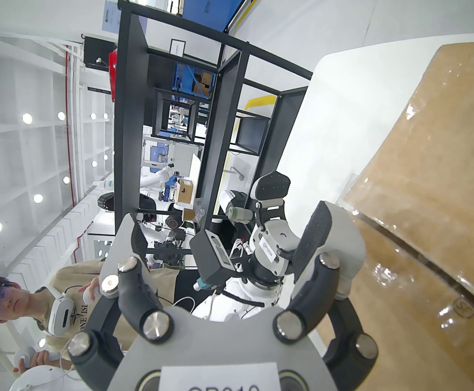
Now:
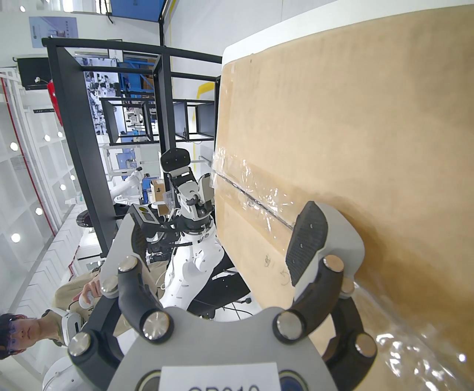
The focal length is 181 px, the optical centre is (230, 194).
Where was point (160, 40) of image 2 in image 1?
[220, 49]
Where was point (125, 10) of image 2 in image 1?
[194, 15]
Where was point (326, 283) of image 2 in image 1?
on the gripper
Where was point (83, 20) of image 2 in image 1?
hidden
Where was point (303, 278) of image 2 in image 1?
on the gripper
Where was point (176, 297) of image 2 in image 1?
hidden
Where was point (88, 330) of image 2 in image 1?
on the gripper
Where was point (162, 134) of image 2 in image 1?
[208, 137]
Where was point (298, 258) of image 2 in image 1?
on the gripper
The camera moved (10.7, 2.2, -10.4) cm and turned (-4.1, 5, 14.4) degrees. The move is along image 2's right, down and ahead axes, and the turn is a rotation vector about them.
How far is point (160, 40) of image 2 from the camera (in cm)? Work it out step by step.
Same point in image 1: (220, 49)
Lens distortion: too large to triangulate
Depth ≈ 322.2 cm
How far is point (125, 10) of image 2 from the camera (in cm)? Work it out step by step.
Same point in image 1: (194, 15)
Lens distortion: too large to triangulate
Depth ≈ 277.3 cm
